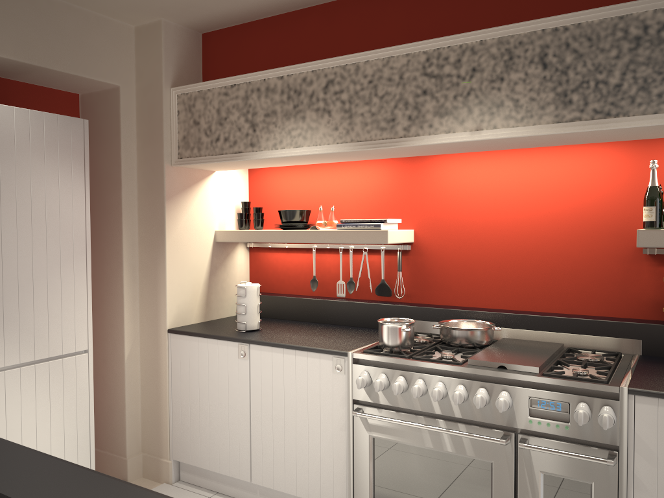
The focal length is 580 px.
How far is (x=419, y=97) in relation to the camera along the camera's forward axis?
284 centimetres

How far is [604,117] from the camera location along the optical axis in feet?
7.89

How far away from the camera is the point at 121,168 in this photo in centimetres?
375

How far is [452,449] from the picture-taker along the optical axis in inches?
107

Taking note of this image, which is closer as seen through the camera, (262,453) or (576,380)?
(576,380)

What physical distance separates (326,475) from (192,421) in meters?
1.01

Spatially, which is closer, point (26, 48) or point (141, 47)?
point (26, 48)

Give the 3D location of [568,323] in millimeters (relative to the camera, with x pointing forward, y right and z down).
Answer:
(3084, 1268, 420)

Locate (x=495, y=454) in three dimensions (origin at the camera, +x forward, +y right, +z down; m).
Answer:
(2.62, 0.74, 0.95)

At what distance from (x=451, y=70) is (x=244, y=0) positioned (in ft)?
4.59

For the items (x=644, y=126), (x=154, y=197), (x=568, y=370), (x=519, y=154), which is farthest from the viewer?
(x=154, y=197)

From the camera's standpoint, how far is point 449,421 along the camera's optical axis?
108 inches

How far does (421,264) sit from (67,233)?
208 centimetres

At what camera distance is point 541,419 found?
2.50m

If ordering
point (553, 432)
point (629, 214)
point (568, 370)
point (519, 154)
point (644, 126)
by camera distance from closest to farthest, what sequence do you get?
1. point (644, 126)
2. point (553, 432)
3. point (568, 370)
4. point (629, 214)
5. point (519, 154)

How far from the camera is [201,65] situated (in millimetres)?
3964

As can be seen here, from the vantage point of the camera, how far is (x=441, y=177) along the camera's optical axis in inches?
141

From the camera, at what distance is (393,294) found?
12.4 feet

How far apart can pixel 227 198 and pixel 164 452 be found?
1793mm

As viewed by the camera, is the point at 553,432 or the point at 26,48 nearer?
the point at 553,432

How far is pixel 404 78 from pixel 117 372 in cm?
264

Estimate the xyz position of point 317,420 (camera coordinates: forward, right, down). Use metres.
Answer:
(3.14, -0.08, 0.96)

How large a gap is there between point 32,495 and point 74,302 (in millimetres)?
1905
